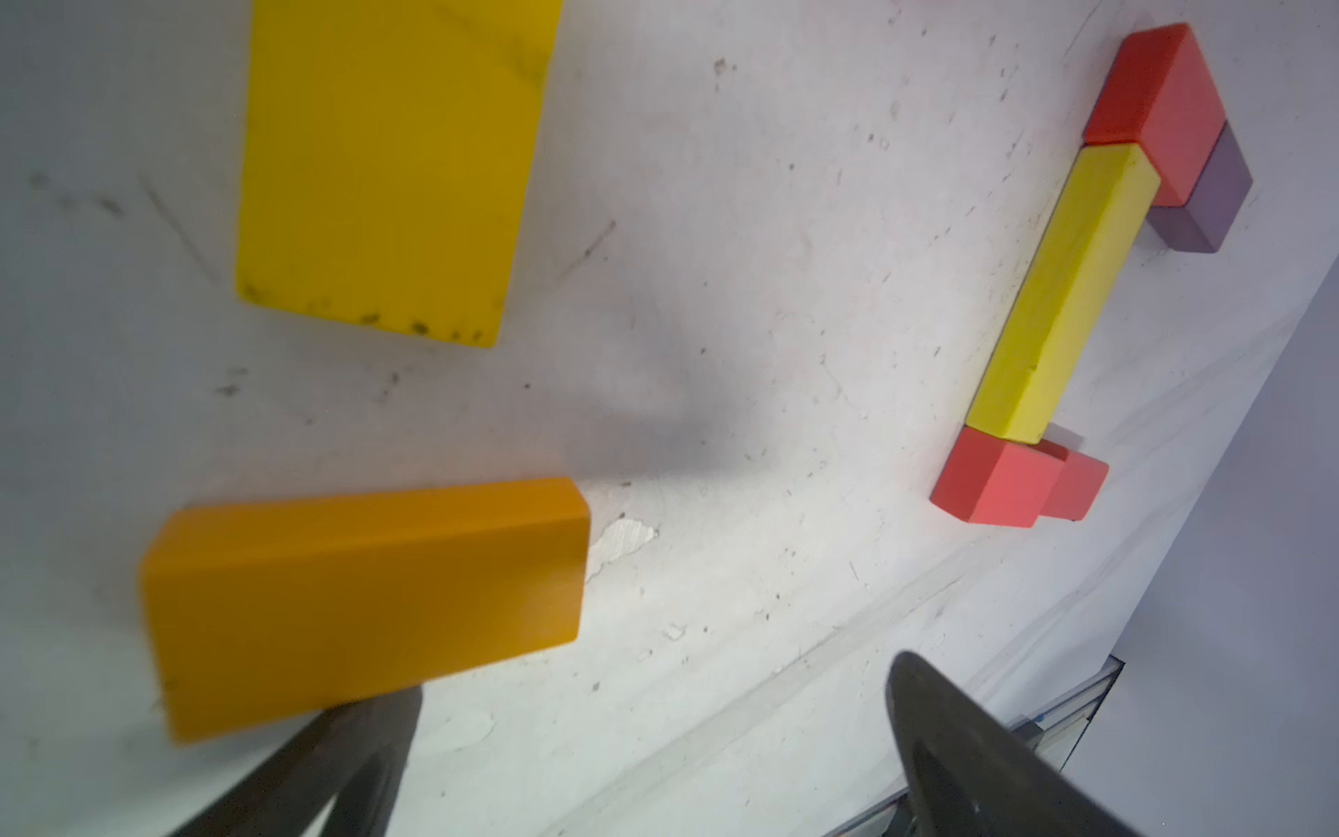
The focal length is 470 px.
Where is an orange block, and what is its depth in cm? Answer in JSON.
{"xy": [362, 601], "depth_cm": 7.1}
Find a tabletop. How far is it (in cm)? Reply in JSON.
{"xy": [725, 325], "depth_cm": 10.6}
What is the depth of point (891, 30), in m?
0.101
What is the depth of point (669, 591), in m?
0.126
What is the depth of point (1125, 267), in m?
0.196
